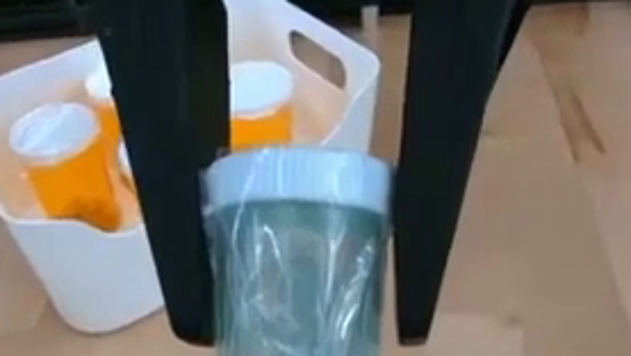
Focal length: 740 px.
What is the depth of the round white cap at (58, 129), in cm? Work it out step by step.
Actual size ≈ 4.5 cm
Opposite edges: (14, 152), (91, 113)
Size in the image = √((91 − 14)² + (152 − 113)²) = 86 px
Depth = focal length × actual size / size in the image = 740 × 4.5 / 86 = 38.7 cm
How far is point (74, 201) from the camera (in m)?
0.380
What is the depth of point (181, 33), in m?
0.104
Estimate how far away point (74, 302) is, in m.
0.350
